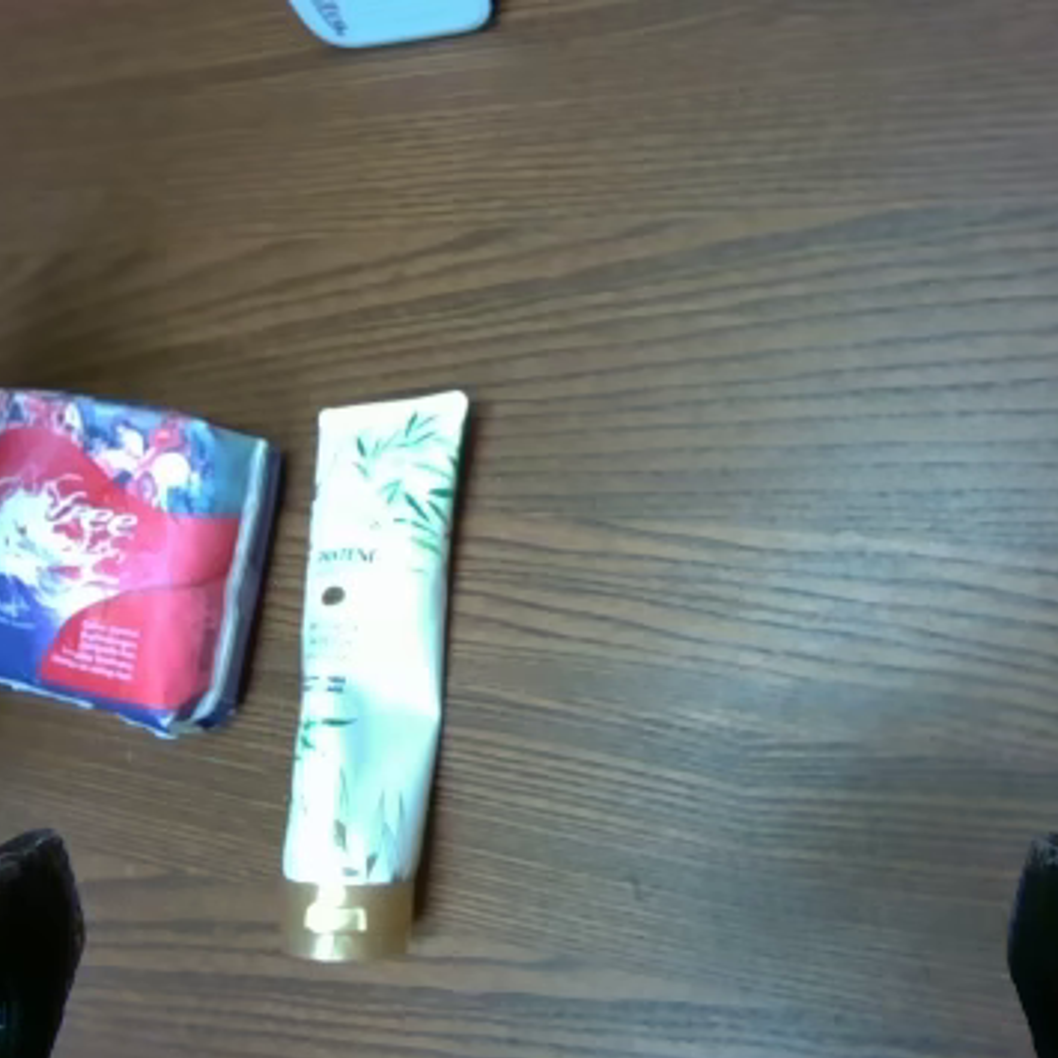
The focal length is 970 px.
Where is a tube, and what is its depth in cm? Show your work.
Location: (385, 442)
Edge pixels: (347, 959), (394, 404)
Span in the image = sqrt((394 - 347)^2 + (959 - 404)^2) = 557 px
Actual span ≈ 20.8 cm
Depth = focal length * actual span / span in the image = 970 * 20.8 / 557 = 36.2 cm
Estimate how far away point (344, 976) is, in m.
0.385
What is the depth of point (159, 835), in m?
0.423
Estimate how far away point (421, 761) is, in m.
0.373
